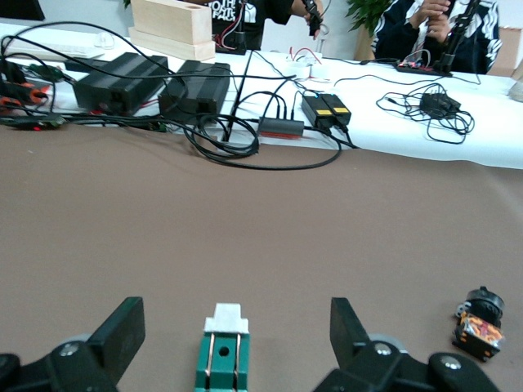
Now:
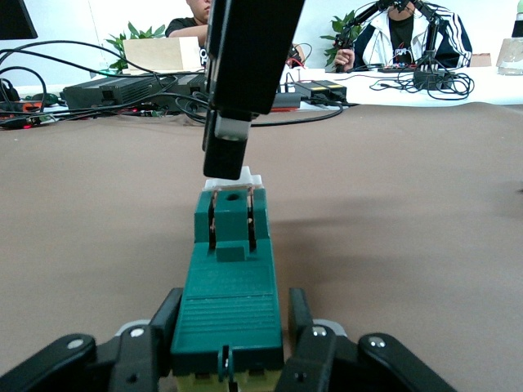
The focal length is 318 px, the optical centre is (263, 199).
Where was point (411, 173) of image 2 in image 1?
[376, 274]
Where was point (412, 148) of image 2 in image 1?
[387, 232]
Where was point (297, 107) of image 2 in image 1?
[300, 135]
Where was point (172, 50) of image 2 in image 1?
[183, 22]
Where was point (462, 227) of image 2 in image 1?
hidden
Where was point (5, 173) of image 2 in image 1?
[28, 213]
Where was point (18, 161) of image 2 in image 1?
[37, 193]
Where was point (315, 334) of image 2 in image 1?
on the gripper
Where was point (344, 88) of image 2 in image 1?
[349, 114]
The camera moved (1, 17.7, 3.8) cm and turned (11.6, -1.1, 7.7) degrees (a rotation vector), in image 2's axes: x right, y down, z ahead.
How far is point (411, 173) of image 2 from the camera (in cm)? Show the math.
Same point in image 1: (376, 274)
Lens distortion: small
Corrected for the turn = (376, 274) rotated by (-11.6, 1.1, -7.7) degrees = (405, 329)
Parallax in y = 329 - 173 = 156 px
Pixels from centre = 329 - 199 = 130 px
Depth = (focal length * move down - pixels from centre * move ahead) / parallax = (318 * 17.7 - 130 * 3.8) / 156 = (5628.6 - 494) / 156 = 5134.6 / 156 = 32.9 cm
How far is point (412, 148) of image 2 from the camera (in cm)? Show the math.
Same point in image 1: (387, 232)
Lens distortion: small
Corrected for the turn = (387, 232) rotated by (-11.6, 1.1, -7.7) degrees = (407, 281)
Parallax in y = 281 - 148 = 133 px
Pixels from centre = 281 - 199 = 82 px
Depth = (focal length * move down - pixels from centre * move ahead) / parallax = (318 * 17.7 - 82 * 3.8) / 133 = (5628.6 - 311.6) / 133 = 5317 / 133 = 40.0 cm
